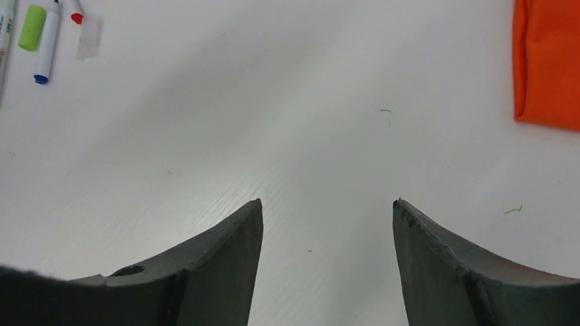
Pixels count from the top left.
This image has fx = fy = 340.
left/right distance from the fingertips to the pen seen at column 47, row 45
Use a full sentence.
In the left-right direction, the pen seen at column 47, row 45 is displaced from the claw by 0.255 m to the left.
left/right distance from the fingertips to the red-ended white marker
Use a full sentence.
In the left-right direction, the red-ended white marker is displaced from the claw by 0.242 m to the left.
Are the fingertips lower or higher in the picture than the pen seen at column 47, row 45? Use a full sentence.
In the picture, the fingertips appear lower than the pen seen at column 47, row 45.
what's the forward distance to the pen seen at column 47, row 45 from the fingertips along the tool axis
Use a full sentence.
In the gripper's forward direction, the gap from the tips to the pen seen at column 47, row 45 measures 0.197 m.
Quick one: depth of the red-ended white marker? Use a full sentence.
The red-ended white marker is at a depth of 0.317 m.
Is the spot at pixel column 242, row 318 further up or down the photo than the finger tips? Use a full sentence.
In the photo, the spot at pixel column 242, row 318 appears further down.
